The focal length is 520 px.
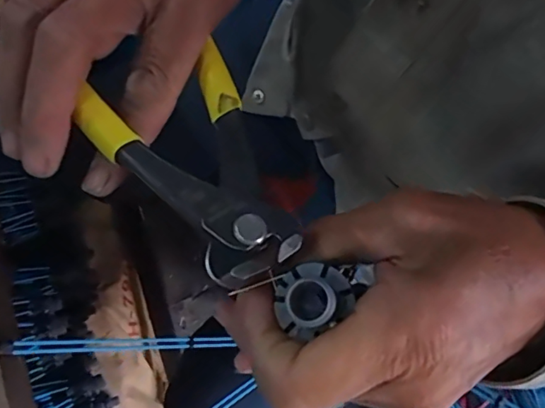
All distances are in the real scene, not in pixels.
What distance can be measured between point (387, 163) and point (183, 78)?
184 mm

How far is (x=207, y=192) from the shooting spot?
171 mm

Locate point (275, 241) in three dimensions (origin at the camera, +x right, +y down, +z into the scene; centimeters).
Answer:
(0.1, 1.2, 16.6)

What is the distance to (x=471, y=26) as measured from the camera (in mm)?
223

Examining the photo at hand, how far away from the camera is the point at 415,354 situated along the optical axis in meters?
0.142

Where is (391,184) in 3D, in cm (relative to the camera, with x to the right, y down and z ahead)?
(8.2, -1.3, 36.1)

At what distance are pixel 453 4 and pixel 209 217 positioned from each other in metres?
0.141

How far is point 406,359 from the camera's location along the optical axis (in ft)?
0.468

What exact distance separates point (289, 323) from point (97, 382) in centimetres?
58.4

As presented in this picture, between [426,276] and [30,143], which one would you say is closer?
[426,276]

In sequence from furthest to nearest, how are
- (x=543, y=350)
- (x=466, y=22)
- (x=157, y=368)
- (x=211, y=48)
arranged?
(x=157, y=368) → (x=466, y=22) → (x=211, y=48) → (x=543, y=350)

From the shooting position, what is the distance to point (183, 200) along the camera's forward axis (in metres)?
0.169

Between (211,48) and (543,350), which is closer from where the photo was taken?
(543,350)

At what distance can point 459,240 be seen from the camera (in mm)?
162

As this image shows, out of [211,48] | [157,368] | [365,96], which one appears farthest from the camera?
[157,368]

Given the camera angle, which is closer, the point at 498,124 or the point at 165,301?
the point at 498,124

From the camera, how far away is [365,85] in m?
0.284

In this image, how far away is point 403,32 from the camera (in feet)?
0.812

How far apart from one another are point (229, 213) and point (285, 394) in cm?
5.9

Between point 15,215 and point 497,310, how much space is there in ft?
2.129

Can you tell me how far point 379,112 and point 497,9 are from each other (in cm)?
9.5

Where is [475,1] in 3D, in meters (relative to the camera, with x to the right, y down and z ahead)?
(0.081, -0.081, 0.211)

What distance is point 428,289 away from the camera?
0.487ft
